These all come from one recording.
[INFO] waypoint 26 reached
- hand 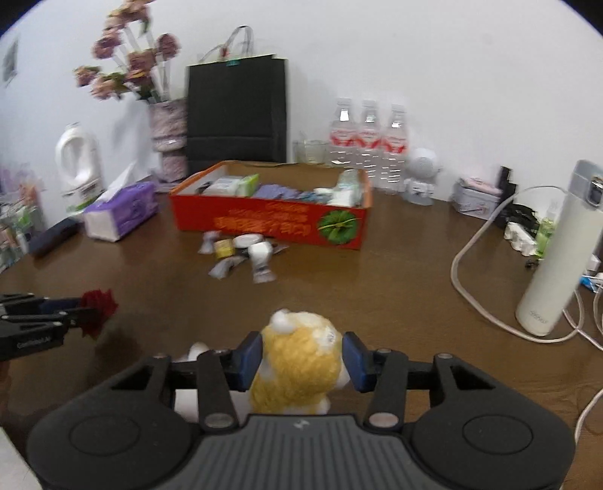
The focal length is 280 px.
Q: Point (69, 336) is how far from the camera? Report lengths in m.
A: About 0.253 meters from the camera.
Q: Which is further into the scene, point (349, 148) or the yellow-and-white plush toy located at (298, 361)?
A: Point (349, 148).
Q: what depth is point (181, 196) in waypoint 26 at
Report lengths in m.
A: Roughly 0.417 meters.
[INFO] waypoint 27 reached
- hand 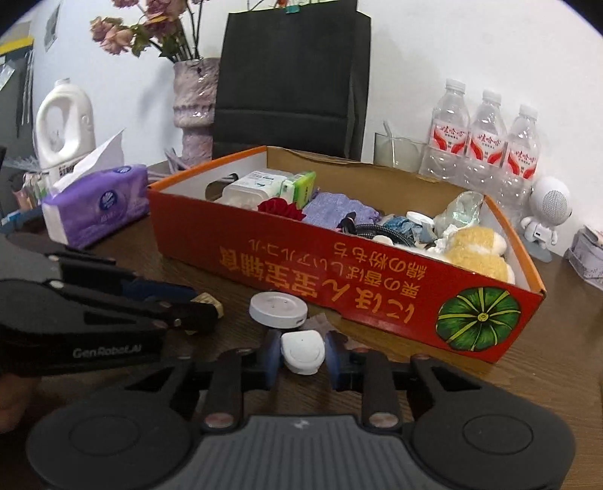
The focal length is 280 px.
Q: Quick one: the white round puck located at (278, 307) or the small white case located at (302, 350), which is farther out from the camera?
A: The white round puck, by depth.
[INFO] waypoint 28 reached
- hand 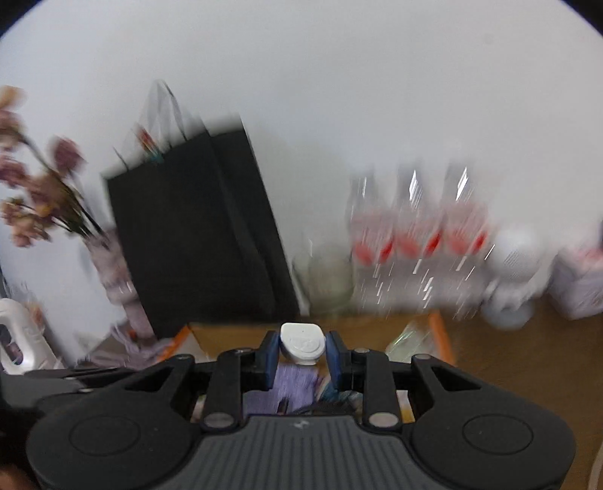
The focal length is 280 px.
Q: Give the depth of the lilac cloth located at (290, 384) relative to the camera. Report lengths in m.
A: It's roughly 0.311 meters from the lens.
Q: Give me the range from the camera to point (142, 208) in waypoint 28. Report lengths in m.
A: I'd say 0.359 meters.
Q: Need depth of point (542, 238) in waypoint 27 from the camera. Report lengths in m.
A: Depth: 0.326 meters.
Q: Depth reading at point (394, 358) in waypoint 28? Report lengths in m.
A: Roughly 0.256 meters.
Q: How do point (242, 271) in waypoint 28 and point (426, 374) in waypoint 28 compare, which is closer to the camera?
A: Point (426, 374) in waypoint 28 is the nearer one.
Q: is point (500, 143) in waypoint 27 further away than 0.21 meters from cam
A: yes
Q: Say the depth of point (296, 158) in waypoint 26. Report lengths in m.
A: 0.677 meters.
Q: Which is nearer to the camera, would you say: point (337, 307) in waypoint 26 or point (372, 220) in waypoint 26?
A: Point (337, 307) in waypoint 26 is closest.
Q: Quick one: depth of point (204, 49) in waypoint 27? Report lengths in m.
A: I'd estimate 0.480 meters.
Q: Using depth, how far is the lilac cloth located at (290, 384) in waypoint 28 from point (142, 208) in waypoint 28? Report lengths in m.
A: approx 0.321 meters
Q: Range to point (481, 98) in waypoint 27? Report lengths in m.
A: 0.317 meters or so.
